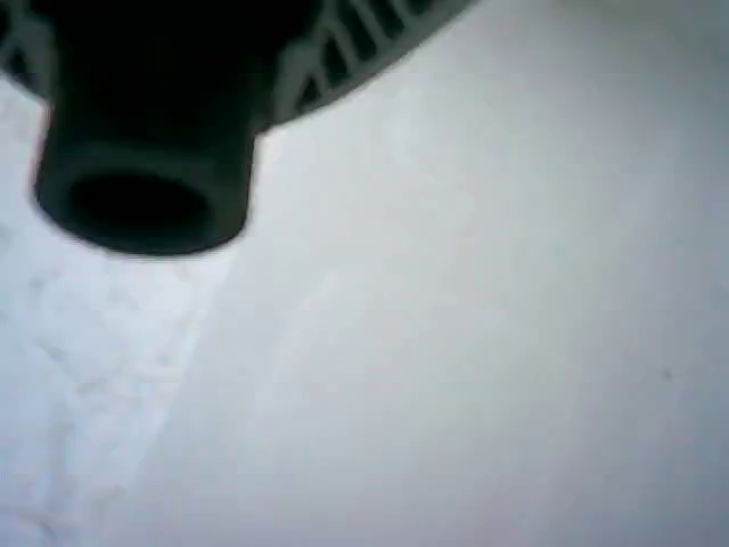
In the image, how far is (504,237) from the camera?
0.765 ft

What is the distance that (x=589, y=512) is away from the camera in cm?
26.9

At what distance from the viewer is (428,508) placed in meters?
0.264

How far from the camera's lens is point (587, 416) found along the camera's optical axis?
256mm

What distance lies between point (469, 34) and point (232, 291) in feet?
0.486

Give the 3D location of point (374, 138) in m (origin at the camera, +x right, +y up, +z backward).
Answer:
(0.007, 0.054, -0.220)

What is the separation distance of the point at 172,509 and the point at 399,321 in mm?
146

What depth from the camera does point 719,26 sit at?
8.50 inches

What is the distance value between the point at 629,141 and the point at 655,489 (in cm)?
17.8

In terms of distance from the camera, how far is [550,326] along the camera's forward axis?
0.244m

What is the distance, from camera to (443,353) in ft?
0.802

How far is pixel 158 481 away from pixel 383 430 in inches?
4.38

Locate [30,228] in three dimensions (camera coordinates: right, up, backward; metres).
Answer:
(-0.139, 0.016, -0.221)

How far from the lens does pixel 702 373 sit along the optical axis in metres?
0.253

